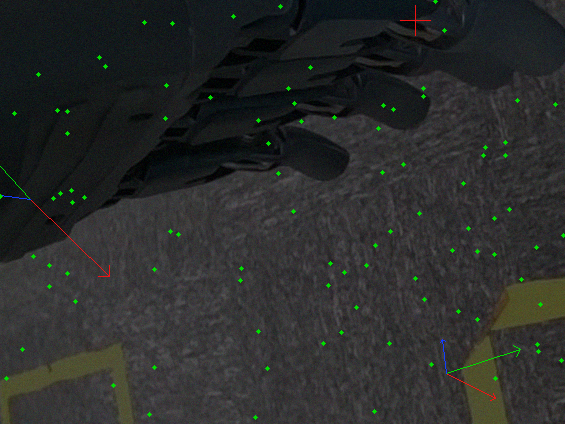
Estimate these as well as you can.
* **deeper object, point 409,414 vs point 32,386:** point 32,386
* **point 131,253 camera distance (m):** 0.840
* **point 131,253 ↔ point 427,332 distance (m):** 0.466
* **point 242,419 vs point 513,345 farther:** point 242,419
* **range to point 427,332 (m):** 0.495
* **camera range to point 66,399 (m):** 0.988
